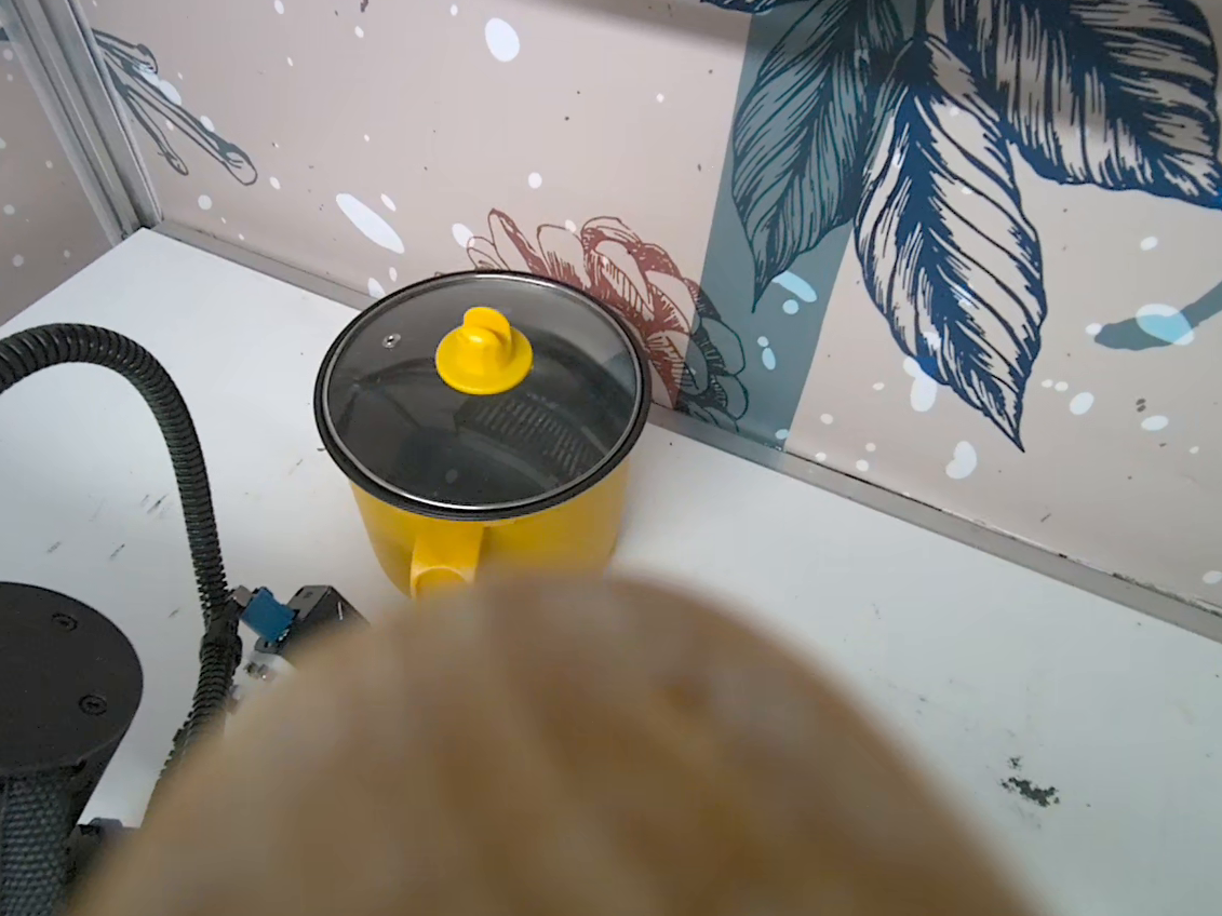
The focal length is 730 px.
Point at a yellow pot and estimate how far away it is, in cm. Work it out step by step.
Location: (486, 378)
Edge pixels: (327, 449), (646, 405)
Span in pixels = sqrt((646 - 327)**2 + (449 - 405)**2) = 322 px
True span ~ 15.9 cm
Depth = focal length * true span / span in pixels = 730 * 15.9 / 322 = 36.0 cm
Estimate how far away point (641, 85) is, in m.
0.43
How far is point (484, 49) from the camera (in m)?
0.46
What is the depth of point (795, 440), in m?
0.54
